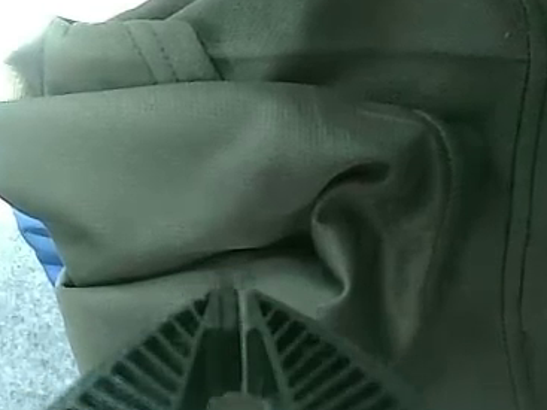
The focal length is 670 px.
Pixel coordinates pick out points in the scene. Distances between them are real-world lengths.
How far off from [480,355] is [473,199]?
2.59 inches

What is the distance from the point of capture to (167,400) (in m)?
0.097

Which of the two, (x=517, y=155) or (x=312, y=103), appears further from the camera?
(x=517, y=155)

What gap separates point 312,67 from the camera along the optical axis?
8.13 inches

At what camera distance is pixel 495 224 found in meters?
0.228

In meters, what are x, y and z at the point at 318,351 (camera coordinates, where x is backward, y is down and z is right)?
(-0.107, 0.023, 0.007)

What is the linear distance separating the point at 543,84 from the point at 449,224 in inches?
2.15

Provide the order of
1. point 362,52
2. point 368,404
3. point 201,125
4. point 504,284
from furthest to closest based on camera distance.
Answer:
point 504,284, point 362,52, point 201,125, point 368,404

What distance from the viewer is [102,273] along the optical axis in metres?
0.202

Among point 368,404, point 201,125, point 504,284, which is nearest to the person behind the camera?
point 368,404

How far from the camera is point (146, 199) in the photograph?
191 mm

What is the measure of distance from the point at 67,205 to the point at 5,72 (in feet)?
0.148

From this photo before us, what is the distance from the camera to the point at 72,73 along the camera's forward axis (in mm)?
196

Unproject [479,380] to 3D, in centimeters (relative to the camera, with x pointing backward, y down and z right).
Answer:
(-24.6, 6.4, 7.5)

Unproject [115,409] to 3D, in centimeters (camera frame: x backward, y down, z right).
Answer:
(-9.5, 2.9, -2.2)

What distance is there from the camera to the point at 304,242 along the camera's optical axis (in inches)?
8.28

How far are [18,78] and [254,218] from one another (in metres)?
0.081

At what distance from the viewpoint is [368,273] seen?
206 mm

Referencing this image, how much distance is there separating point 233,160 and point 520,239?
10.7 cm

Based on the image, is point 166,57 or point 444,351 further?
point 444,351

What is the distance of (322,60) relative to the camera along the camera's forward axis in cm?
20.7

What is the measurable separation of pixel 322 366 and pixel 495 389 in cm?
16.6

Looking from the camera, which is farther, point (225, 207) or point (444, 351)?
point (444, 351)
